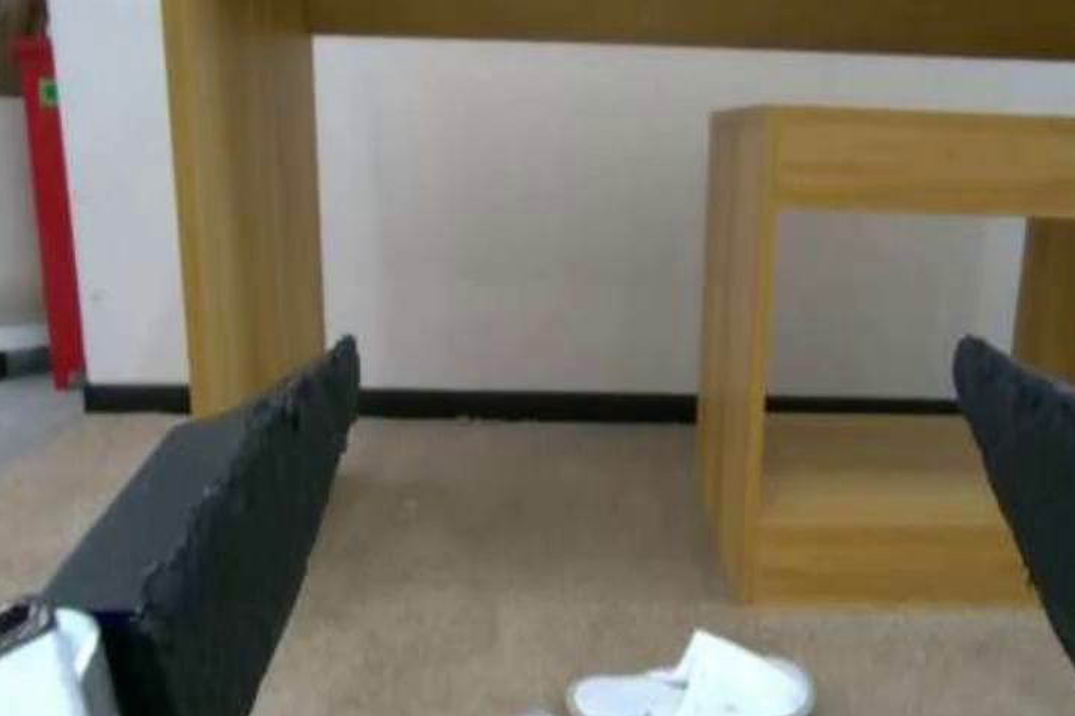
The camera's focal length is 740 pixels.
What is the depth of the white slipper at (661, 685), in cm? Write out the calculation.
Actual size ≈ 23.3 cm
Opposite edges: (573, 685), (811, 685)
Apparent size = 811 − 573 = 238 px
Distance = focal length × actual size / apparent size = 740 × 23.3 / 238 = 72.4 cm
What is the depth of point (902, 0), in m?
1.049
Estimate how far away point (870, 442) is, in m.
1.091
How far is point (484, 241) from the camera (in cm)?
140.9
